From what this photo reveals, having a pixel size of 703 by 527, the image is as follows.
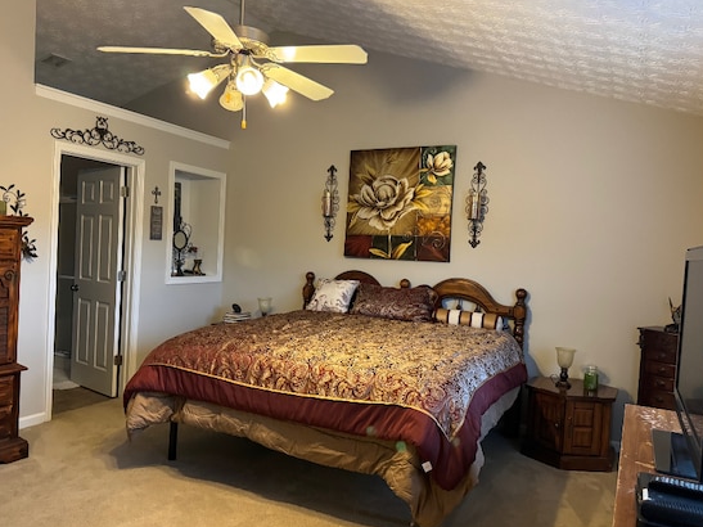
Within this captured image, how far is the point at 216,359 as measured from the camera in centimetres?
300

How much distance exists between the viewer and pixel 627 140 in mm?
3981

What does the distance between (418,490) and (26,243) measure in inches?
123

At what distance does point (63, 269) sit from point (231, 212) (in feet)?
7.04

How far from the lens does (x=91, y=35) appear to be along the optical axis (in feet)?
15.1

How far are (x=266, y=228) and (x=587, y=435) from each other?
3.37 metres

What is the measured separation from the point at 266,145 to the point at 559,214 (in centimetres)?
285

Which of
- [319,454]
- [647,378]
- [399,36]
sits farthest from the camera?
[399,36]

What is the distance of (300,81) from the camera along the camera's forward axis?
2.90 metres

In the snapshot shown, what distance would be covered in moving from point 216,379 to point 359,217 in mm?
2397

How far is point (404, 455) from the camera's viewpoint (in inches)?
96.4

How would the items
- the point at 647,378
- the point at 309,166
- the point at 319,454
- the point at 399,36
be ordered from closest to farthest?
the point at 319,454 < the point at 647,378 < the point at 399,36 < the point at 309,166

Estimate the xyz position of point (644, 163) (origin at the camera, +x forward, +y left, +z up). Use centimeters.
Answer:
(395, -209, 71)

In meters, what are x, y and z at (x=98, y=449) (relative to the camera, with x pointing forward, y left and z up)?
(3.47, 1.66, -1.22)

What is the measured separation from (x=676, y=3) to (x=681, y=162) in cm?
186

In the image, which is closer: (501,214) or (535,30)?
(535,30)

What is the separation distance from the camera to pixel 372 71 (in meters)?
4.86

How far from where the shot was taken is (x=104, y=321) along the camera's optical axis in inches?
187

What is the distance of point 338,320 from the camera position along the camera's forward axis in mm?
4117

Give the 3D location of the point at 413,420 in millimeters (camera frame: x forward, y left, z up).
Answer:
(2424, -274, -704)

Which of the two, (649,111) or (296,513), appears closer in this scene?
(296,513)

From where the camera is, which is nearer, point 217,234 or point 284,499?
point 284,499

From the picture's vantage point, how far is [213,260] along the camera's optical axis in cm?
563
